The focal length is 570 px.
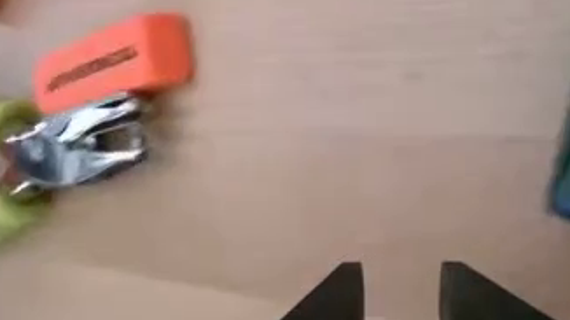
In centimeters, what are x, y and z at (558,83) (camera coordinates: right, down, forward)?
(6.0, -1.7, 11.9)

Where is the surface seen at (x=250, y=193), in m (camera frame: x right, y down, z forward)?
(-0.009, 0.010, 0.164)

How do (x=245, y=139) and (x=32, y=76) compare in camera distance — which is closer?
(x=245, y=139)

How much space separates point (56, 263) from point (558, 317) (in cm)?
16.8

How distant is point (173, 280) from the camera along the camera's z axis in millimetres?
179

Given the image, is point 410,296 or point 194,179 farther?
point 194,179

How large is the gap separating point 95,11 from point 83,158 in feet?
0.17

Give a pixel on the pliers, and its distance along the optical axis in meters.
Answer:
[60,158], 0.196 meters

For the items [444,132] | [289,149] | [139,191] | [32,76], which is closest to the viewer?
[444,132]

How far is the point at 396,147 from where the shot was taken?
5.52 inches

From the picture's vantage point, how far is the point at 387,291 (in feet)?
0.46

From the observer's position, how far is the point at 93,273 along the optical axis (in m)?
0.20

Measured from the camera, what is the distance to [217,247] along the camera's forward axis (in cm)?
17.0

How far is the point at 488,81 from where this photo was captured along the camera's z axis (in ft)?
0.42

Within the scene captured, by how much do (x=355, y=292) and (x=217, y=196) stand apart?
0.291 feet

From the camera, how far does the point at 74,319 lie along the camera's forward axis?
0.669 ft

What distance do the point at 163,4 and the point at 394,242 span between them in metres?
0.10

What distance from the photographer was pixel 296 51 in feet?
0.52
